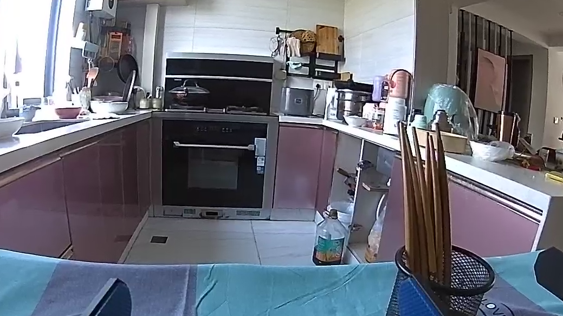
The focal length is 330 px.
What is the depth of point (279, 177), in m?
2.458
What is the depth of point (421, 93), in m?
1.719
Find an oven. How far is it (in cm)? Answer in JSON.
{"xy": [213, 166], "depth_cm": 237.4}
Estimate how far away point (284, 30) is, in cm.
266.4
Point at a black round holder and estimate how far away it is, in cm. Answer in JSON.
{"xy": [472, 276], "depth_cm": 24.4}
